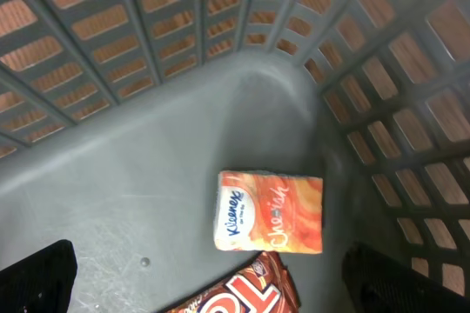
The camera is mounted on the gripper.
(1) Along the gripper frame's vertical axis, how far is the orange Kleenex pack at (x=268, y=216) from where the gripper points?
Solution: Move 1.9 inches down.
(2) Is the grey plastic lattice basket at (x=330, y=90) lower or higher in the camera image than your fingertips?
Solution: In the camera image, the grey plastic lattice basket at (x=330, y=90) appears higher than the fingertips.
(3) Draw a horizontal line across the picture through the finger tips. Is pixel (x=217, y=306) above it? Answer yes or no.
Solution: No.
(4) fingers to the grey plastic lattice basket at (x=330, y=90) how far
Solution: Close to 6.7 inches.
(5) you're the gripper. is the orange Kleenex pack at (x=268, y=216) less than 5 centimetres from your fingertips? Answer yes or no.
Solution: no
